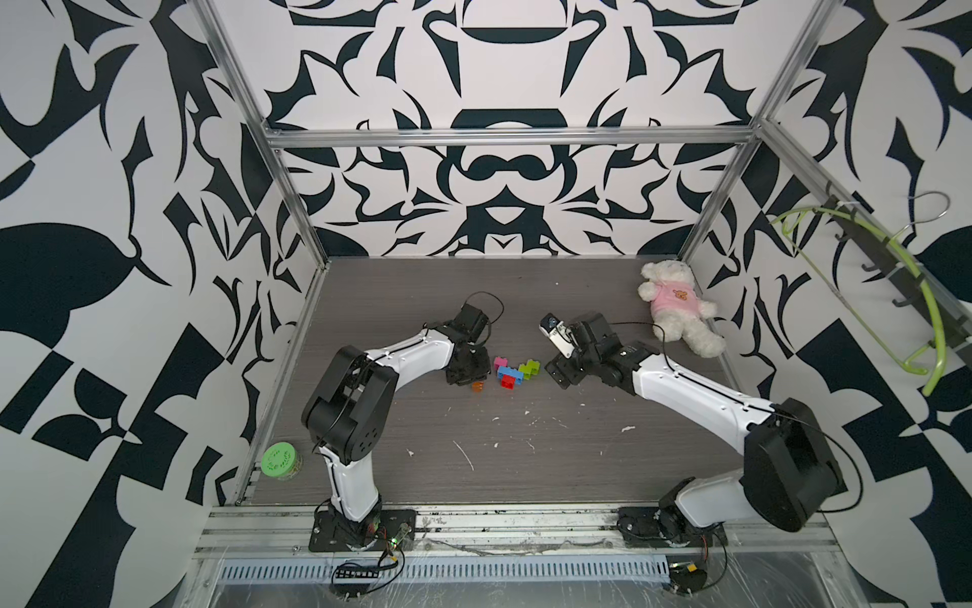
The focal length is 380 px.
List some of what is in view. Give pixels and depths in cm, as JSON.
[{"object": "blue long lego brick", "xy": [519, 376], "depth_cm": 93.8}, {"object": "white teddy bear pink shirt", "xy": [667, 286], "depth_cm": 104.3}]
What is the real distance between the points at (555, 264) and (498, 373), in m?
0.472
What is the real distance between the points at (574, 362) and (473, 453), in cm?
31.4
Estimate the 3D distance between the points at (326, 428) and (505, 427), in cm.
48.8
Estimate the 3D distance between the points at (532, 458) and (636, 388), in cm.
34.8
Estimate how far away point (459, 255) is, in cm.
125.6
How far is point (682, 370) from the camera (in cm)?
56.3
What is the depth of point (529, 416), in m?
0.909
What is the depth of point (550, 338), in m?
0.797
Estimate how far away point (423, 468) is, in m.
0.851
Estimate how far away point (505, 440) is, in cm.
86.8
